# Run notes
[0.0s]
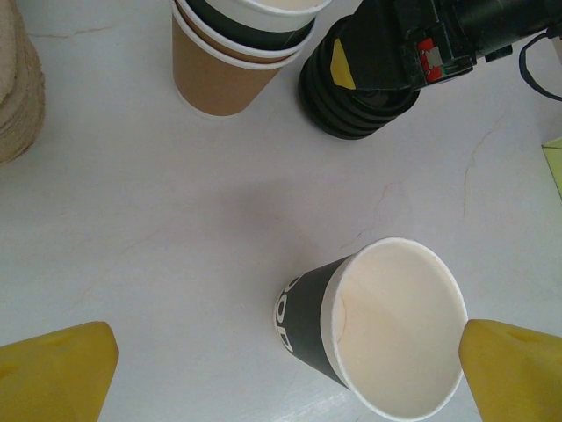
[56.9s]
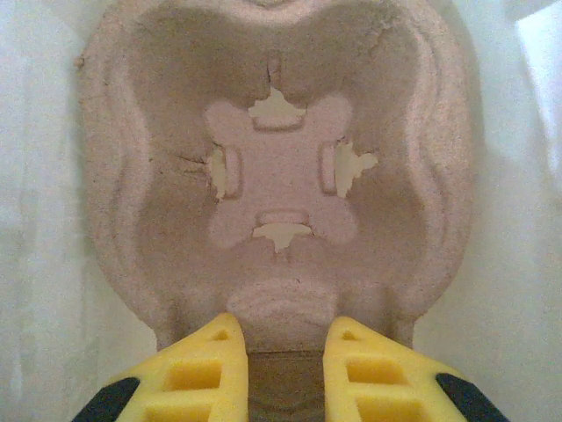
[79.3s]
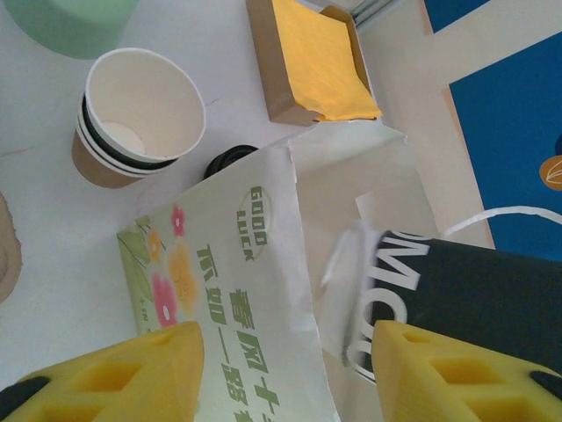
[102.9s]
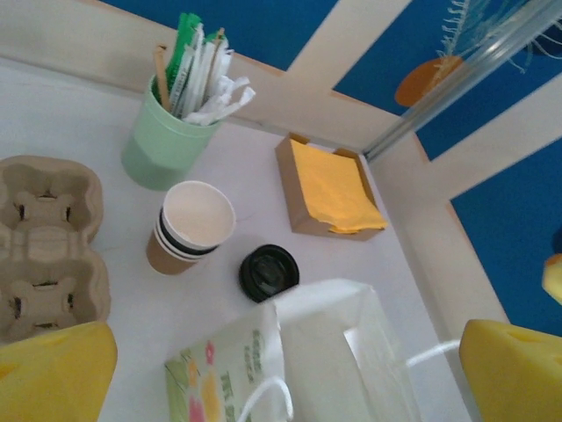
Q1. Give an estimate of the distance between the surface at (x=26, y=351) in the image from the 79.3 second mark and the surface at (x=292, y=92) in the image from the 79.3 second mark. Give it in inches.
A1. 16.6 inches.

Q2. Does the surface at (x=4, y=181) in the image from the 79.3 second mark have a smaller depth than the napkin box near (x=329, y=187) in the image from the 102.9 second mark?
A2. Yes.

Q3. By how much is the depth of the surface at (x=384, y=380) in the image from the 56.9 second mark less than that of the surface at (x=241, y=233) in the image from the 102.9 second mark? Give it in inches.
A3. 20.7 inches.

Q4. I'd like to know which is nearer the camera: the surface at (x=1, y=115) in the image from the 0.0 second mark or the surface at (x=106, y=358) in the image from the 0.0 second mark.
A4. The surface at (x=106, y=358) in the image from the 0.0 second mark.

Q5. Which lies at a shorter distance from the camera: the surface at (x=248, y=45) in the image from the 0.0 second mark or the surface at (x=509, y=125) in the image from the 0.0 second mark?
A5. The surface at (x=248, y=45) in the image from the 0.0 second mark.

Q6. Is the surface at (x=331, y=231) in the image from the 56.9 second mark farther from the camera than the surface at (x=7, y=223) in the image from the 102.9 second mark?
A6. No.

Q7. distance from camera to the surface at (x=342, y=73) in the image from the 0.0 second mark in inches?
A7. 9.2 inches.

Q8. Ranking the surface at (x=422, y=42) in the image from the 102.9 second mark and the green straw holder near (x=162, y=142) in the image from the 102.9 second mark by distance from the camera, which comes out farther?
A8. The surface at (x=422, y=42) in the image from the 102.9 second mark.

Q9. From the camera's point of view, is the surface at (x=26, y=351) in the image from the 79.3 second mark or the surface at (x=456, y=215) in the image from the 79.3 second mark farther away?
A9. The surface at (x=456, y=215) in the image from the 79.3 second mark.

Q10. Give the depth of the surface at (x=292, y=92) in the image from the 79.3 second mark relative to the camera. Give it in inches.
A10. 19.5 inches.

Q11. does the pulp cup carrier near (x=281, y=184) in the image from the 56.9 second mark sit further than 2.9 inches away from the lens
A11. Yes.

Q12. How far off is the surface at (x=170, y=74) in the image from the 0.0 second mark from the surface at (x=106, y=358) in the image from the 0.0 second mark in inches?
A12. 9.4 inches.

